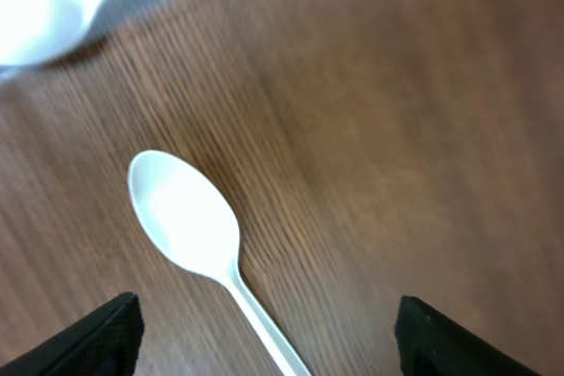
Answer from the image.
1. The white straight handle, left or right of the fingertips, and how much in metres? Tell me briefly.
Roughly 0.005 m to the right.
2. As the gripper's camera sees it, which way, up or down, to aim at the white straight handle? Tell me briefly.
Down from the camera's view.
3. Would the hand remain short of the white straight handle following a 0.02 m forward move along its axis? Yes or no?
yes
